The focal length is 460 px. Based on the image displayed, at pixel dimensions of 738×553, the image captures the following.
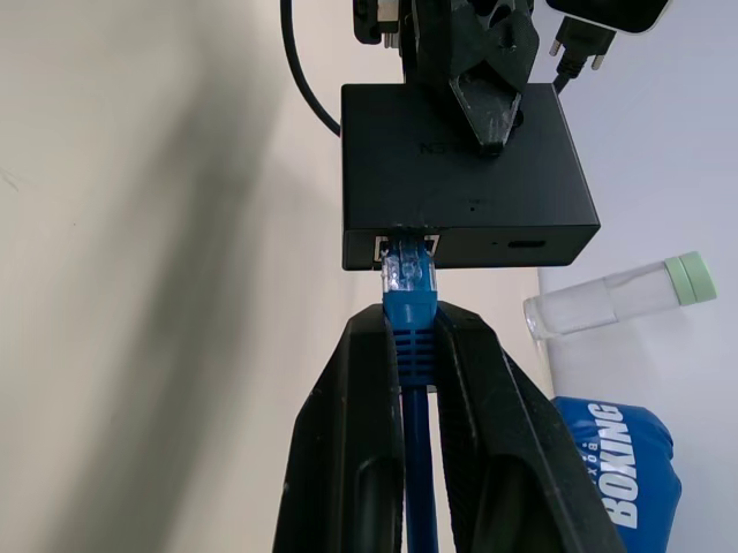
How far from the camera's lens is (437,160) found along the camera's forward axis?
0.106 m

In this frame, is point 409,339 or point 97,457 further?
point 97,457

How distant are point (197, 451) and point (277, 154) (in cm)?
15.2

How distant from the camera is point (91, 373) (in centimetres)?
12.8

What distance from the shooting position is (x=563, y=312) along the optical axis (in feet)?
1.972

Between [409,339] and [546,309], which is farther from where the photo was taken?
[546,309]

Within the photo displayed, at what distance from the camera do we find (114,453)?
0.127m

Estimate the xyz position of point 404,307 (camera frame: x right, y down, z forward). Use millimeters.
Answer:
(7, 6, 91)

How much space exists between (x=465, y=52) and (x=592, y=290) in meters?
0.553

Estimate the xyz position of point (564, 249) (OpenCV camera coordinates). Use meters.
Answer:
(0.046, -0.006, 0.109)

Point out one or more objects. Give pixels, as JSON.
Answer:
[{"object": "blue Ethernet cable", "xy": [411, 346]}]

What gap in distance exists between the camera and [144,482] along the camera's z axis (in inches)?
5.18

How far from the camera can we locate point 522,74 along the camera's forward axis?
111 millimetres

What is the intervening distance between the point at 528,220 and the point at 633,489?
489 millimetres

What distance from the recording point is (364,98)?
117 mm

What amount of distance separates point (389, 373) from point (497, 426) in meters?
0.017

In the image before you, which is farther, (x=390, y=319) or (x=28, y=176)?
(x=28, y=176)

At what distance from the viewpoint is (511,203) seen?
0.102 m
